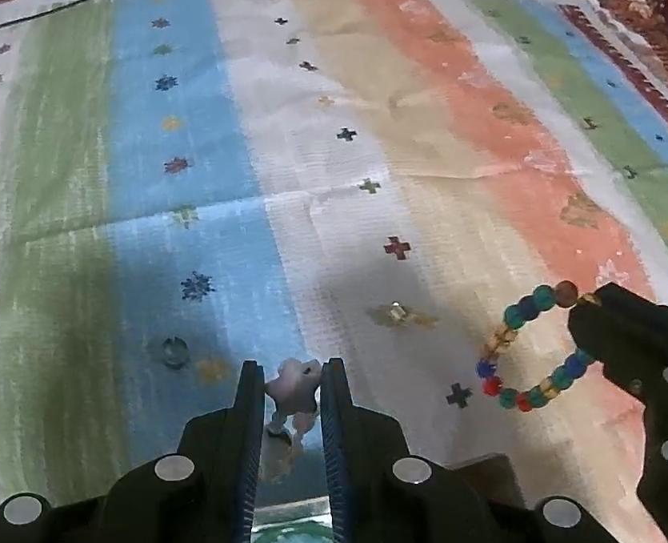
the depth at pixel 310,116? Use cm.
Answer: 41.3 cm
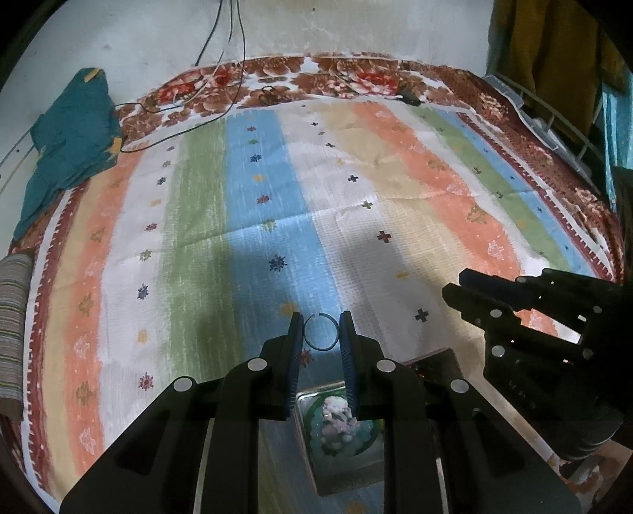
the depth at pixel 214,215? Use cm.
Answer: 32.5 cm
